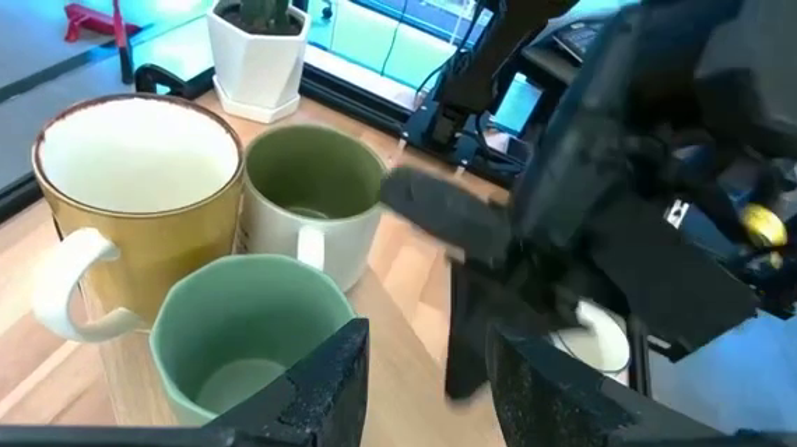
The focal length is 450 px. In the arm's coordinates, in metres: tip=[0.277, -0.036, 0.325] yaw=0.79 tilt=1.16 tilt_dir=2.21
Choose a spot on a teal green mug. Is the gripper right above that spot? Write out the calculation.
Teal green mug: pixel (253, 335)
Going straight down, the gripper lands: below the image
Gap right in the image: about -0.041 m
Gap up in the image: about 0.090 m
Image right, in the arm's axes = (cos(yaw), sin(yaw)) = (cos(0.79), sin(0.79)) = (0.704, 0.710)
Image up, in the arm's axes = (-sin(yaw), cos(yaw)) = (-0.710, 0.704)
Move = gap right * image right + gap up * image up = -0.041 * (0.704, 0.710) + 0.090 * (-0.710, 0.704) = (-0.093, 0.034) m
Target = tip + move = (0.277, -0.036) + (-0.093, 0.034) = (0.184, -0.002) m
Distance to move = sqrt((-0.093)^2 + 0.034^2) = 0.099 m
Lined up (within 0.02 m)? 0.099 >= 0.02, so no
